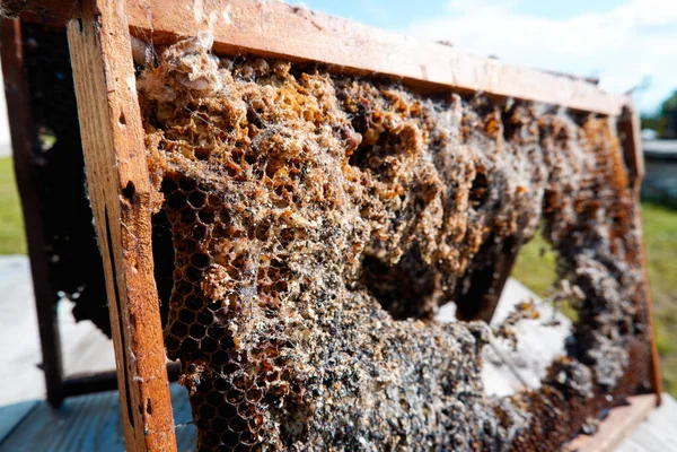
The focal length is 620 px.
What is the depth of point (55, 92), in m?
0.322
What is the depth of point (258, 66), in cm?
23.7
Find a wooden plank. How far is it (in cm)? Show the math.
Location: (636, 182)
Opposite edges: (627, 105), (659, 403)
Span in the image = √((659 − 627)² + (403 − 105)²) = 300 px
Real span ≈ 21.5 cm
Depth = focal length × real span / span in the image = 620 × 21.5 / 300 = 44.4 cm
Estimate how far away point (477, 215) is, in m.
0.325
